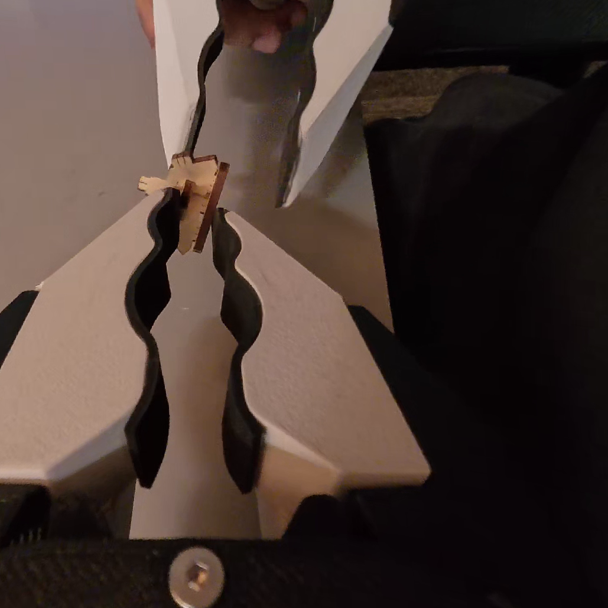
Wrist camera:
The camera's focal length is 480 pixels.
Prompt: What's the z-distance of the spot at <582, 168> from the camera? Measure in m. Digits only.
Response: 0.183

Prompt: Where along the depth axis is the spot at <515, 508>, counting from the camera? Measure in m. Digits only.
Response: 0.071

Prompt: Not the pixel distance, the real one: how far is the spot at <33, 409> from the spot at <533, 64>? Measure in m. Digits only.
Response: 0.388

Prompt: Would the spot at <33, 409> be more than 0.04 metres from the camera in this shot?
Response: Yep

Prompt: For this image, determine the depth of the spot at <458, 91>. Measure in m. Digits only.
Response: 0.330

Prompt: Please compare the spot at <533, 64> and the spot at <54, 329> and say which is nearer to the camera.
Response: spot at <54, 329>

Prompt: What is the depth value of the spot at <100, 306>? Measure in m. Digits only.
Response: 0.087

